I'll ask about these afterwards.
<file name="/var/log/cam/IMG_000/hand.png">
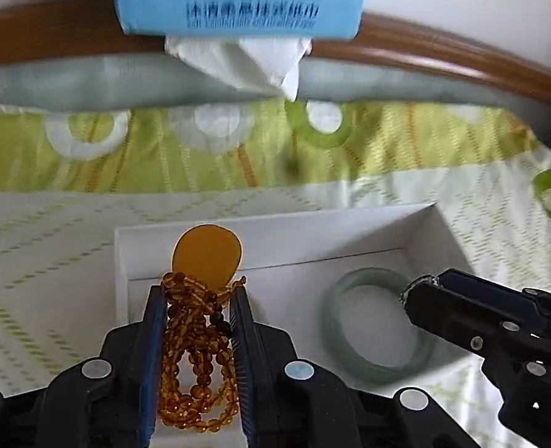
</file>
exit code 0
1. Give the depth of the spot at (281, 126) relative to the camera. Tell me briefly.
29.2 centimeters from the camera.
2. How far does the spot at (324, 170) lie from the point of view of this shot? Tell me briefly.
Roughly 28.6 centimeters.
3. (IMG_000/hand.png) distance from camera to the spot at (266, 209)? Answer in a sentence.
Its depth is about 24.8 centimeters.
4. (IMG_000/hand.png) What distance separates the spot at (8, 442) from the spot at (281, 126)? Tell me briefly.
About 27.4 centimeters, straight-line.
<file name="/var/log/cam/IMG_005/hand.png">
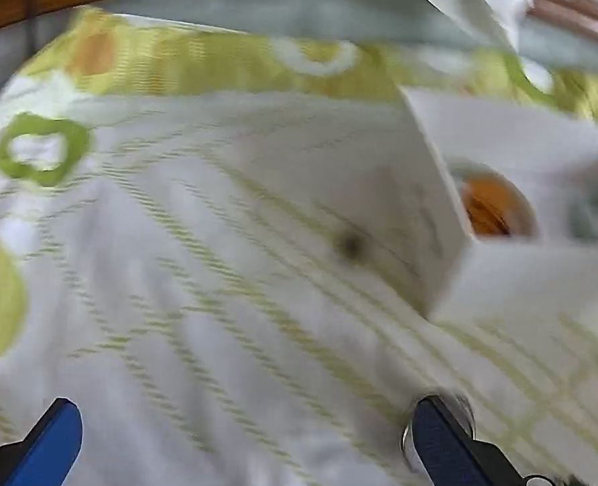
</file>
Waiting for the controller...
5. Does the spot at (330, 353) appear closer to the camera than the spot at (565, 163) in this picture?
yes
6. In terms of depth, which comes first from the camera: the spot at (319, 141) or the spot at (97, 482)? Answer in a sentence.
The spot at (97, 482) sits closer.
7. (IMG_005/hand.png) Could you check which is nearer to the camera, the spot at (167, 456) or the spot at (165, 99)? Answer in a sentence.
I'd say the spot at (167, 456).
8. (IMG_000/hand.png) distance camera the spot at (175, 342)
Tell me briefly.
Approximately 10.8 centimeters.
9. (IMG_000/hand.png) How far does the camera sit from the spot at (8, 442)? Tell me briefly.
Somewhere near 5.4 centimeters.
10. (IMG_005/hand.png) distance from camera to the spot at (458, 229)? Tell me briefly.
12.4 centimeters from the camera.
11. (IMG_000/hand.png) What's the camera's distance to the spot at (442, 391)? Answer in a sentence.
It's about 18.7 centimeters away.
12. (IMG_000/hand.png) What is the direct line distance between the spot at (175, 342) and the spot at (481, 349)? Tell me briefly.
About 11.0 centimeters apart.
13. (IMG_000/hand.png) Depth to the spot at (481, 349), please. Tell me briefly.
About 12.2 centimeters.
